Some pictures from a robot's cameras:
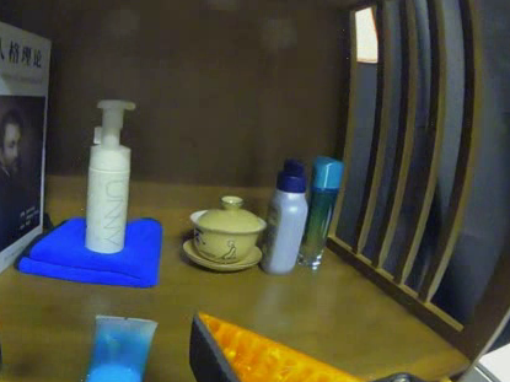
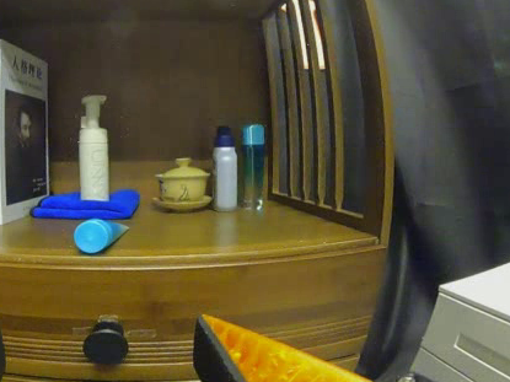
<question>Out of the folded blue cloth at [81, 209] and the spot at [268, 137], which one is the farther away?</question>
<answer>spot at [268, 137]</answer>
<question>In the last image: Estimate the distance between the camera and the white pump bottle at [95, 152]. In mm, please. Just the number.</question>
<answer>541</answer>
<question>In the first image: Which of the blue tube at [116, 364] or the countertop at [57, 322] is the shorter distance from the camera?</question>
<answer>blue tube</answer>
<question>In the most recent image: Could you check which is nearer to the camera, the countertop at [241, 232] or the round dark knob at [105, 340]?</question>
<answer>round dark knob</answer>
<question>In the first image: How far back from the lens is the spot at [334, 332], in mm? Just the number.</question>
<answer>331</answer>
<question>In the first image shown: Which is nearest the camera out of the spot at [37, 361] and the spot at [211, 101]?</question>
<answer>spot at [37, 361]</answer>
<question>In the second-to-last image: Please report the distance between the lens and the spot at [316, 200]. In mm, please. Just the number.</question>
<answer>460</answer>
